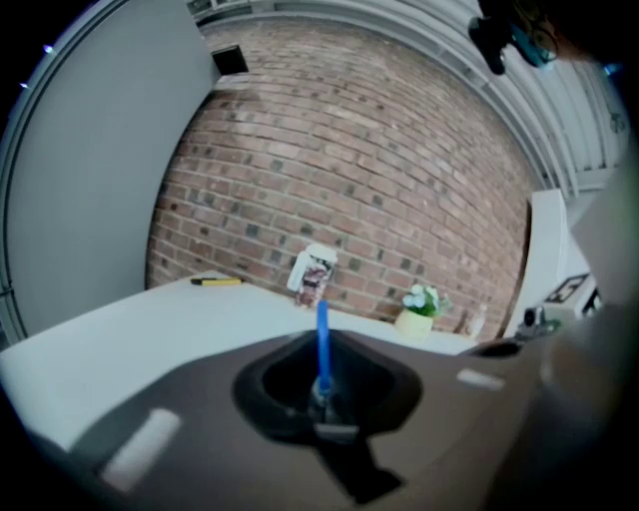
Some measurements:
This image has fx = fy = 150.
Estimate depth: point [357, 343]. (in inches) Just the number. 3.0
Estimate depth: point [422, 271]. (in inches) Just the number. 20.2
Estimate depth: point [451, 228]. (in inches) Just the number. 19.8
